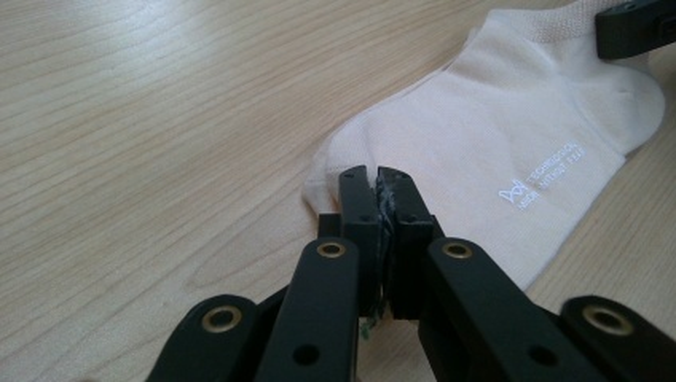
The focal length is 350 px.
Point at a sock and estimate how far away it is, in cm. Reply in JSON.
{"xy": [512, 131], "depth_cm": 15.9}
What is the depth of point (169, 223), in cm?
11.9
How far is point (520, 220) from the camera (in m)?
0.131
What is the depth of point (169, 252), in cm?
11.4
